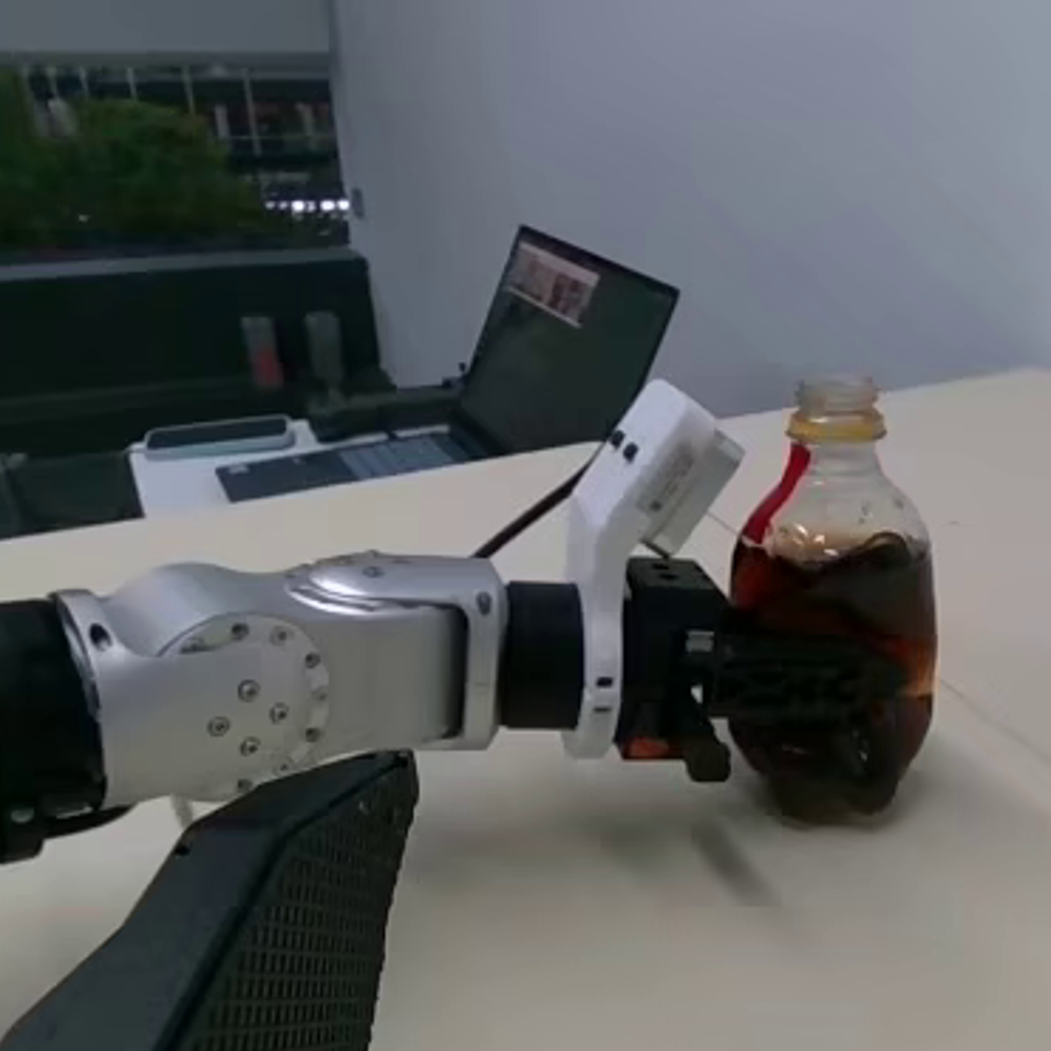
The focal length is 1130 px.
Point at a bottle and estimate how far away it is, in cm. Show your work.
Position in the image: (831, 610)
Opposite edges: (834, 378), (834, 820)
Size in pixels = 820 − 378 = 442 px
True size ≈ 15.6 cm
Distance from the camera = focal length × true size / size in pixels = 1130 × 15.6 / 442 = 39.9 cm
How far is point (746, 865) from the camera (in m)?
0.383
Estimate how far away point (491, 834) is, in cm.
39.2
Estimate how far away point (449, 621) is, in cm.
33.8
